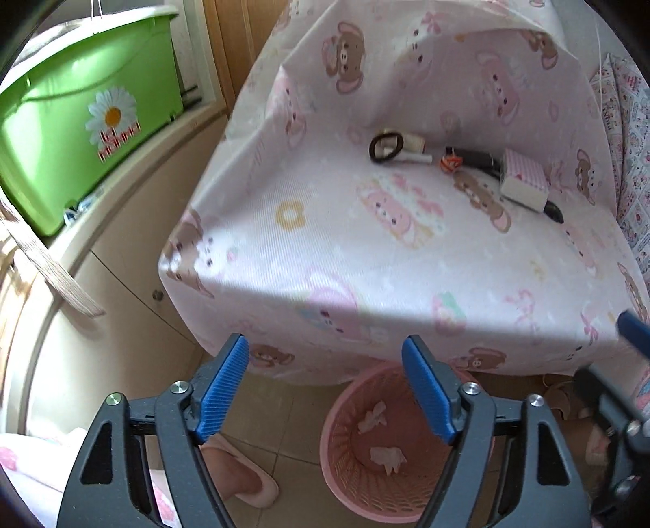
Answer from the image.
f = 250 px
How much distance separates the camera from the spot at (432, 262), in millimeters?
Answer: Around 154 millimeters.
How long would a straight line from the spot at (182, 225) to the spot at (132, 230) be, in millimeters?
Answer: Around 228 millimeters.
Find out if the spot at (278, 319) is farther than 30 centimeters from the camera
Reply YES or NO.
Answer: NO.
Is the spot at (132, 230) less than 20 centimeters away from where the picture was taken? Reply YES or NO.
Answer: NO.
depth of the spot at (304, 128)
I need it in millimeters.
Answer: Around 228 millimeters.
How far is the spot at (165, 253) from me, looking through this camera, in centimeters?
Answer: Around 17.2 centimeters.
